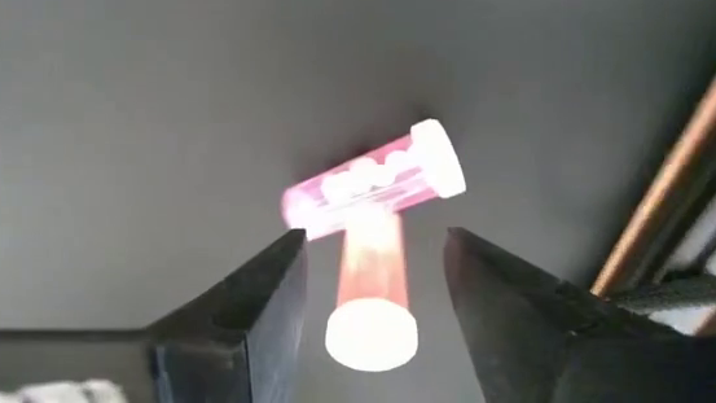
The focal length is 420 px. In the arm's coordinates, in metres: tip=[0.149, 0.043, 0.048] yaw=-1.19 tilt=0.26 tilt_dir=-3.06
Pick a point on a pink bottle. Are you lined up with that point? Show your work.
Pink bottle: at (405, 174)
Spot straight below the gripper: (375, 152)
Error right in the image: about 0.011 m
Error up in the image: about -0.004 m
Image right, in the arm's axes = (cos(yaw), sin(yaw)) = (cos(-1.19), sin(-1.19)) = (0.372, -0.928)
Image up, in the arm's axes = (-sin(yaw), cos(yaw)) = (0.928, 0.372)
Move = error right * image right + error up * image up = 0.011 * (0.372, -0.928) + (-0.004) * (0.928, 0.372) = (0.000, -0.012) m
New position = tip + move = (0.149, 0.043) + (0.000, -0.012) = (0.149, 0.031) m
Length of the move = sqrt(0.000^2 + (-0.012)^2) = 0.012 m
Lined up (within 0.02 m)? 0.012 < 0.02, so yes
